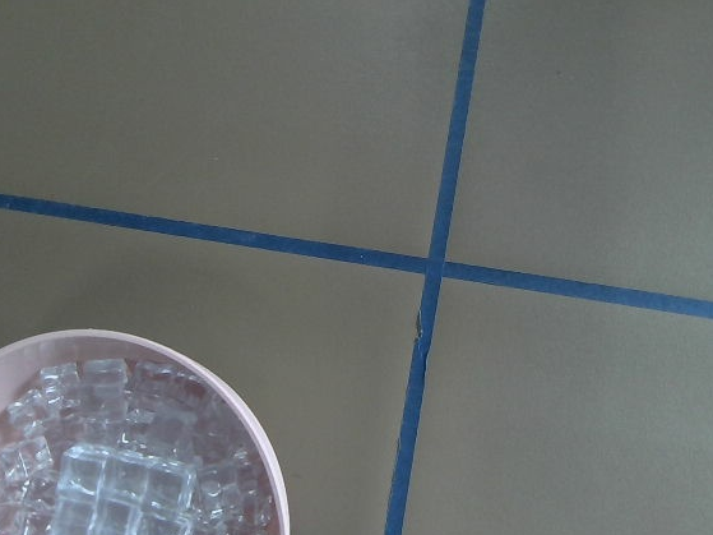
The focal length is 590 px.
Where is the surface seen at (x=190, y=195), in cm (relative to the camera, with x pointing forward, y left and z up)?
(39.0, 10.9, 4.7)

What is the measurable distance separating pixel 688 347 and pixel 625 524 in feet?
0.36

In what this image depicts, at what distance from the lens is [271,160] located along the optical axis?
38.6 cm

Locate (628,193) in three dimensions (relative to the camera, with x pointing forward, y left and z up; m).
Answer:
(0.360, -0.167, 0.046)

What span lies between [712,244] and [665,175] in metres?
0.05

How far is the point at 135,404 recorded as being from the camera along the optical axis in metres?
0.33

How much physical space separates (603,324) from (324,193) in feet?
0.62

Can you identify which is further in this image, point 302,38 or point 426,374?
point 302,38

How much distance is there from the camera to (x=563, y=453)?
0.35 m

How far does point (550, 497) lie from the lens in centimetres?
34.7

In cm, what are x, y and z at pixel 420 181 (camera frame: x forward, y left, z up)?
(37.5, -4.1, 5.4)

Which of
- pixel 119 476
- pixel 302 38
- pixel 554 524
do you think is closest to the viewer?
pixel 119 476

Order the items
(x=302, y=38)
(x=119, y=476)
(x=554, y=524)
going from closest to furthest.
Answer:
(x=119, y=476) < (x=554, y=524) < (x=302, y=38)

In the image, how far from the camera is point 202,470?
1.039 feet

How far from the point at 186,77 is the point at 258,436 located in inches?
9.87

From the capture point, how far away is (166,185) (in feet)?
1.29

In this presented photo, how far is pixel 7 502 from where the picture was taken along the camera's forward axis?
33.0 cm

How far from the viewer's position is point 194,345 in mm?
379

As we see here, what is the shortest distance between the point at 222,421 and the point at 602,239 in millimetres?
248

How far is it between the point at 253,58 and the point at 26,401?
0.826 ft

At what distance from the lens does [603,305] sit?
1.166ft

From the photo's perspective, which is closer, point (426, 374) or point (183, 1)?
point (426, 374)

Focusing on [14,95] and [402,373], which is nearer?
[402,373]
